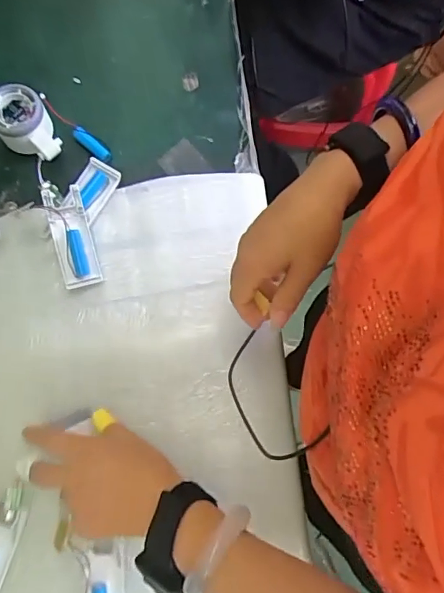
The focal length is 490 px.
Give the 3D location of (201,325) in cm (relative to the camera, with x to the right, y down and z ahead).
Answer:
(-2.2, 3.0, 51.8)

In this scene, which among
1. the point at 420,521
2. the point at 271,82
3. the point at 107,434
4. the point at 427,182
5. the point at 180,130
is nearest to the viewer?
the point at 420,521

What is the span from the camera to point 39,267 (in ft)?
1.73

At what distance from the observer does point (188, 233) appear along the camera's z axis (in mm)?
543

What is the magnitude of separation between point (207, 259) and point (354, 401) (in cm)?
31.8

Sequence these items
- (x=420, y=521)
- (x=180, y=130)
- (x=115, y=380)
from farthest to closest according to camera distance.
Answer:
1. (x=180, y=130)
2. (x=115, y=380)
3. (x=420, y=521)

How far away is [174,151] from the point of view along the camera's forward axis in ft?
1.86

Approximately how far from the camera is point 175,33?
59.0 cm

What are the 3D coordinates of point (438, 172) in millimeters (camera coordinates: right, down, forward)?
(99, -57, 227)

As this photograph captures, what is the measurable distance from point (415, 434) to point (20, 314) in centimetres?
43.2

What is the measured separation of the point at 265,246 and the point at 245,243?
0.03 meters

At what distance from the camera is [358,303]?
0.24m

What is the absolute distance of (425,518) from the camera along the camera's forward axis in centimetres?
18.1

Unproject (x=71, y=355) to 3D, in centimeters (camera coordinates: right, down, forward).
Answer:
(-15.7, 6.1, 50.4)

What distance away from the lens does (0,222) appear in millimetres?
512

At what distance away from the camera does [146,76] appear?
57.6cm

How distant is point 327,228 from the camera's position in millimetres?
356

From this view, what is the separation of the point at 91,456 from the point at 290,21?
0.71 meters

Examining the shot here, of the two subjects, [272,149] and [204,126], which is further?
[272,149]

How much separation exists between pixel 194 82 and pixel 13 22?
23.3 centimetres

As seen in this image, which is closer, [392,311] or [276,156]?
[392,311]

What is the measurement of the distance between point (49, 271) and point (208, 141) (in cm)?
23.3
